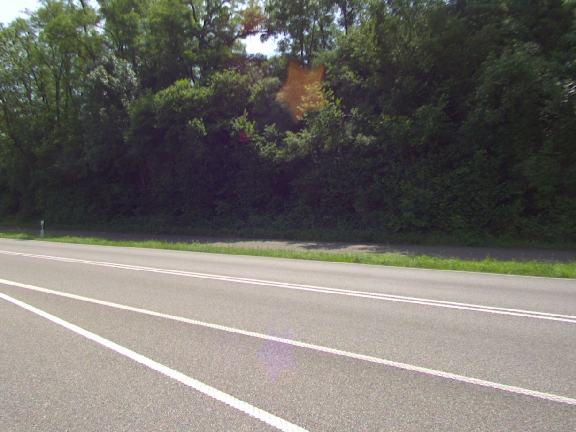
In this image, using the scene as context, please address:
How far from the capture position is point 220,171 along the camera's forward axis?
2738cm

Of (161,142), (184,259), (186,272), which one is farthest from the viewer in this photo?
(161,142)

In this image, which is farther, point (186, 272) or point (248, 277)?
point (186, 272)

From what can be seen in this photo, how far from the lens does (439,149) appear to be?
22724 millimetres

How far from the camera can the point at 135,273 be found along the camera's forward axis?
417 inches

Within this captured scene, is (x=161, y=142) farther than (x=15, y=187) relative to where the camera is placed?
No

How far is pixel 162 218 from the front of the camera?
97.0 feet

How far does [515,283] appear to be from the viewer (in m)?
9.16

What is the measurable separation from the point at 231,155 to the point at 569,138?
1584 centimetres

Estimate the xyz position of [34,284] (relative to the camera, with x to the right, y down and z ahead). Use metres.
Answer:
(-5.05, 1.33, 8.87)

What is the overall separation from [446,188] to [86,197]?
89.2ft

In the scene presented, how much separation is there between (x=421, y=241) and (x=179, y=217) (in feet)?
55.9

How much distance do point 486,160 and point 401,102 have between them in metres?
4.64

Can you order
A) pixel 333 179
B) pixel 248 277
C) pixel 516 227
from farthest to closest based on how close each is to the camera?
pixel 333 179 → pixel 516 227 → pixel 248 277

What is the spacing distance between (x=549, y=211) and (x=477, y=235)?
2848mm

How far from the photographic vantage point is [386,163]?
2281 centimetres

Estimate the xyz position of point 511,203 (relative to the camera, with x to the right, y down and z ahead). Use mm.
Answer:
(8110, -451, 18177)

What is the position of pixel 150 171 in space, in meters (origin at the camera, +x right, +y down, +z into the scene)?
(-9.06, -2.82, 29.94)

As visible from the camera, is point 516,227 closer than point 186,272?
No

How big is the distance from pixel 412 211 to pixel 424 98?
561cm

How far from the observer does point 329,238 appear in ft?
69.9

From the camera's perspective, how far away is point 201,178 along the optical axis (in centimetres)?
2710

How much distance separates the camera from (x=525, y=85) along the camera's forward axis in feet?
55.7
